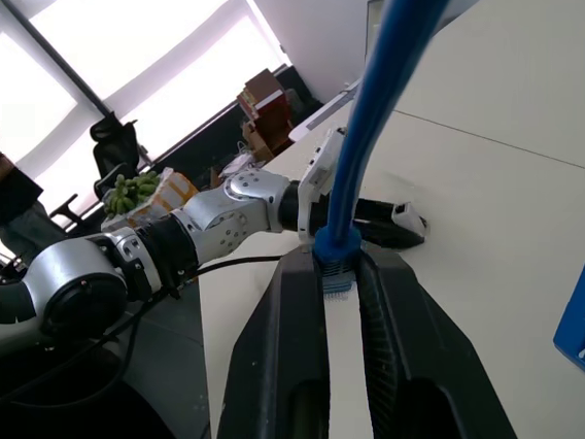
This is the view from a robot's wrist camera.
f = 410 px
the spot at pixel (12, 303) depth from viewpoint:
12 inches.
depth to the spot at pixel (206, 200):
15 inches.
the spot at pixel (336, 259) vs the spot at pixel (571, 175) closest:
The spot at pixel (336, 259).
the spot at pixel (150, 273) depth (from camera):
14 inches.
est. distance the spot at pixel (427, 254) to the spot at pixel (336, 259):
11 inches.
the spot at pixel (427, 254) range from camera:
14 inches.
